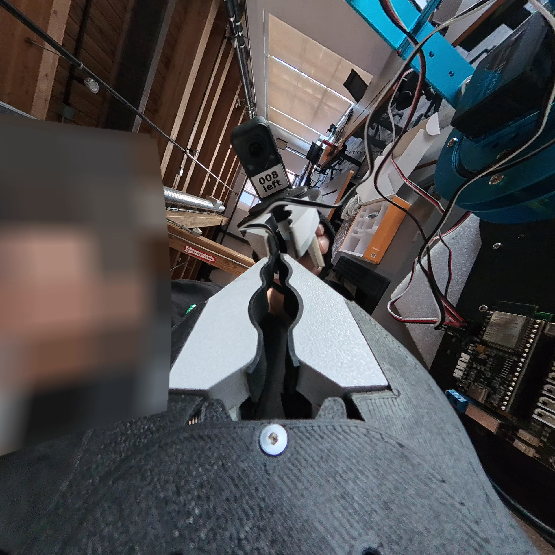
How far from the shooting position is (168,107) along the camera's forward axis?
11.789ft

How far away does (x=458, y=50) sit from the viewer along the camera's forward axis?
8.675ft

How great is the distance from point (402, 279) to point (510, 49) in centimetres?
21.4

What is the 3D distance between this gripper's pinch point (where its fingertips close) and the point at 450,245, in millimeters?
194

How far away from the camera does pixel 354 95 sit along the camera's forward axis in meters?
3.83

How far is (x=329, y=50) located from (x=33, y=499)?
6.37 m

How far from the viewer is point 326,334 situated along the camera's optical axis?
0.265 ft

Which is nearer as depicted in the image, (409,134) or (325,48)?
(409,134)

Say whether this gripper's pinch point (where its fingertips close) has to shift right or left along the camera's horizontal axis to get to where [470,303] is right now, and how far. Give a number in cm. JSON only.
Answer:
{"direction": "right", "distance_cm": 15.3}

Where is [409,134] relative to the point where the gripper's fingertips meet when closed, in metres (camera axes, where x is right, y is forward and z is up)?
(0.633, 0.958, 0.669)

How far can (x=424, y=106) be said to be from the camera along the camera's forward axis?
293.8 cm

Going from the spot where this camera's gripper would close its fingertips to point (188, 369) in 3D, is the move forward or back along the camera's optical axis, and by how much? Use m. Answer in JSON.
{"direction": "back", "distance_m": 0.084}

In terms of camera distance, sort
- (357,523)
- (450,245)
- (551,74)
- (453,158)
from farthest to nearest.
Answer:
(450,245) → (453,158) → (551,74) → (357,523)

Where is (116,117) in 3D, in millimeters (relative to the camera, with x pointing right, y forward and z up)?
(-1852, 2681, 1842)

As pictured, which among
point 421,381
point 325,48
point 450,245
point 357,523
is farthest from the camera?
point 325,48

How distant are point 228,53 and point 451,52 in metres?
6.07

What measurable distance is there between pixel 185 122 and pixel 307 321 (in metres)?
5.39

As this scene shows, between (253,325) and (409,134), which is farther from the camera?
(409,134)

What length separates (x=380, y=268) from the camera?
1.00 metres

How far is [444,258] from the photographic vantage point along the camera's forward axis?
234 millimetres

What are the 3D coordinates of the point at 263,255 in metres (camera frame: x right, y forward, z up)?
(-0.011, 0.179, 0.017)

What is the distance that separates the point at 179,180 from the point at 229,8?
2.66 metres

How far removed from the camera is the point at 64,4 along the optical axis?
165.3cm

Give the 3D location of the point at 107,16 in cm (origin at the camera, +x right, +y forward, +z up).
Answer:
(-167.2, 229.6, 257.0)

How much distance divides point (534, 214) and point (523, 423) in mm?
105

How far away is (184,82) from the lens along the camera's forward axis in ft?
11.53

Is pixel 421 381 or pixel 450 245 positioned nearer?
pixel 421 381
